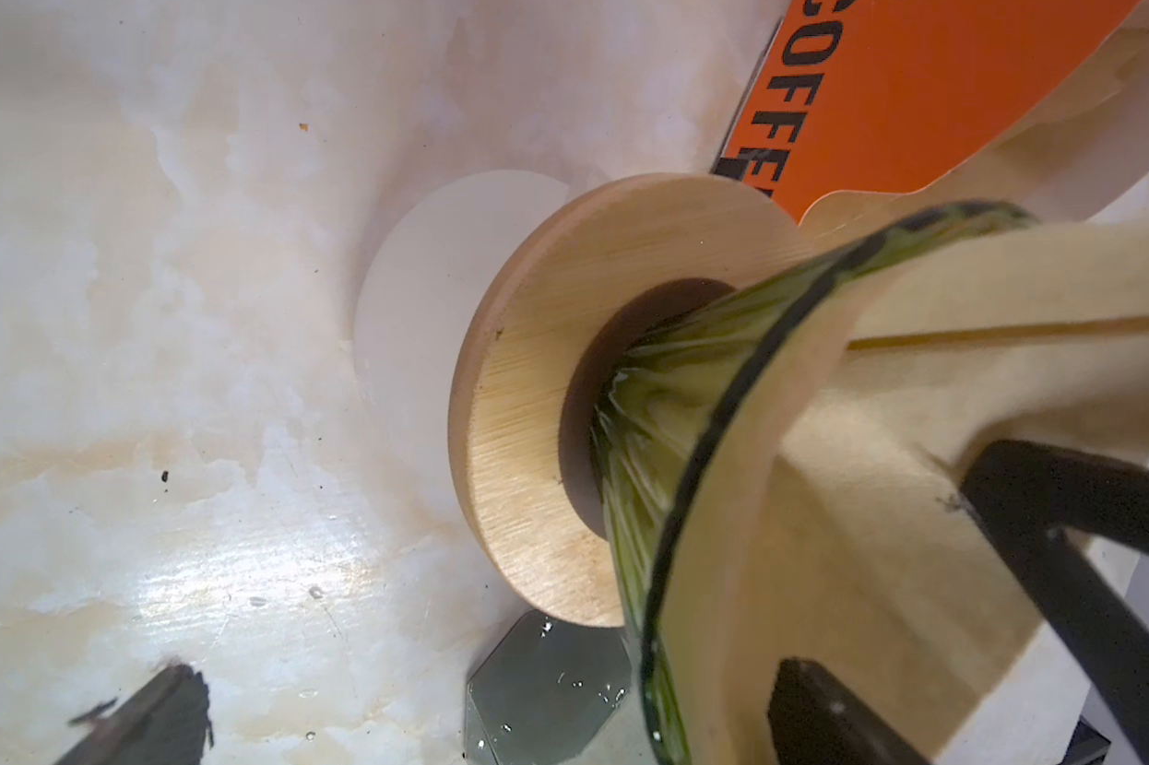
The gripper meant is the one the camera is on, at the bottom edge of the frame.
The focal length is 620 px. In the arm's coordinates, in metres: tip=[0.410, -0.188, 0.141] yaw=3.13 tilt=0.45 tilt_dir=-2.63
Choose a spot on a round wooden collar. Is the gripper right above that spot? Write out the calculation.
Round wooden collar: at (510, 441)
Spot straight below the gripper: (331, 421)
Offset right in the image ≈ 0.020 m
Offset up in the image ≈ 0.026 m (measured parallel to the ground, though from here the point appears below the landing spot)
Image right, in the arm's axes = (cos(yaw), sin(yaw)) = (cos(3.13), sin(3.13)) = (-1.000, 0.012)
Image up, in the arm's axes = (-sin(yaw), cos(yaw)) = (-0.012, -1.000)
Move = offset right × image right + offset up × image up = 0.020 × (-1.000, 0.012) + 0.026 × (-0.012, -1.000) = (-0.020, -0.026) m
New position = tip + move = (0.410, -0.188) + (-0.020, -0.026) = (0.390, -0.214) m
Length of the move = √((-0.020)² + (-0.026)²) = 0.033 m
Lined up (within 0.02 m)? 0.033 ≥ 0.02, so no
